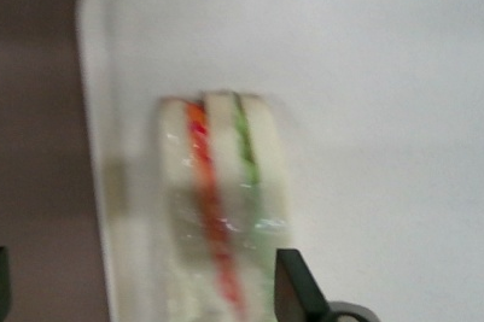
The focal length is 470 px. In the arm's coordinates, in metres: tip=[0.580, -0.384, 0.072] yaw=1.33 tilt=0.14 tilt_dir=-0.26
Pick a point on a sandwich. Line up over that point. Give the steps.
Sandwich: at (220, 222)
Going straight down, the gripper lands at: (155, 171)
Offset right in the picture ≈ 0.029 m
Offset up in the picture ≈ -0.009 m
Picture right, in the arm's axes = (cos(yaw), sin(yaw)) = (cos(1.33), sin(1.33)) = (0.238, 0.971)
Picture up, in the arm's axes = (-sin(yaw), cos(yaw)) = (-0.971, 0.238)
Move = offset right × picture right + offset up × picture up = 0.029 × (0.238, 0.971) + (-0.009) × (-0.971, 0.238) = (0.016, 0.026) m
Target = tip + move = (0.580, -0.384) + (0.016, 0.026) = (0.596, -0.358) m
Length of the move = √(0.016² + 0.026²) = 0.031 m
Lined up before moving (within 0.02 m)? 0.031 ≥ 0.02, so no
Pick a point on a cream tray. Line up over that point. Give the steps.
Cream tray: at (419, 113)
Going straight down, the gripper lands at: (155, 171)
Offset right in the picture ≈ 0.126 m
Offset up in the picture ≈ 0.028 m
Picture right, in the arm's axes = (cos(yaw), sin(yaw)) = (cos(1.33), sin(1.33)) = (0.238, 0.971)
Picture up, in the arm's axes = (-sin(yaw), cos(yaw)) = (-0.971, 0.238)
Move = offset right × picture right + offset up × picture up = 0.126 × (0.238, 0.971) + 0.028 × (-0.971, 0.238) = (0.003, 0.129) m
Target = tip + move = (0.580, -0.384) + (0.003, 0.129) = (0.583, -0.255) m
Length of the move = √(0.003² + 0.129²) = 0.129 m
Lined up before moving (within 0.02 m)? 0.129 ≥ 0.02, so no
